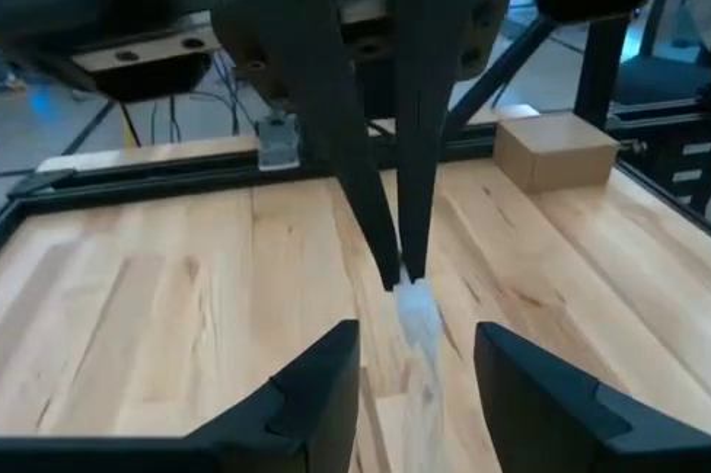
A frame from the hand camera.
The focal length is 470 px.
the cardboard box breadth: 140mm
